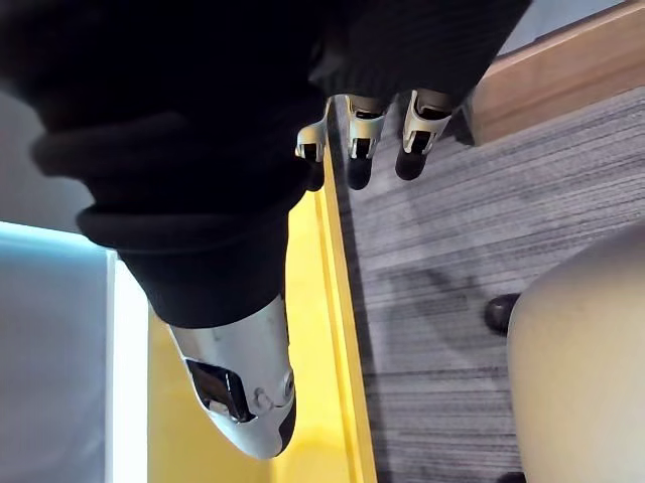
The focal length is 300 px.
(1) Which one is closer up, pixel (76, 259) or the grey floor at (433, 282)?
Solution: The grey floor at (433, 282).
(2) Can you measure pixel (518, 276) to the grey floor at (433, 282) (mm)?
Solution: Roughly 138 mm.
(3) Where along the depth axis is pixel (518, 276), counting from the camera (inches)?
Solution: Roughly 20.5 in.
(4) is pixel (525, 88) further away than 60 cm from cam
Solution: No.
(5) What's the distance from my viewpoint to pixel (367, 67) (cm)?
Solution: Roughly 6.4 cm.
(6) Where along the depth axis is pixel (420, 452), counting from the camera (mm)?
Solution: Roughly 559 mm.
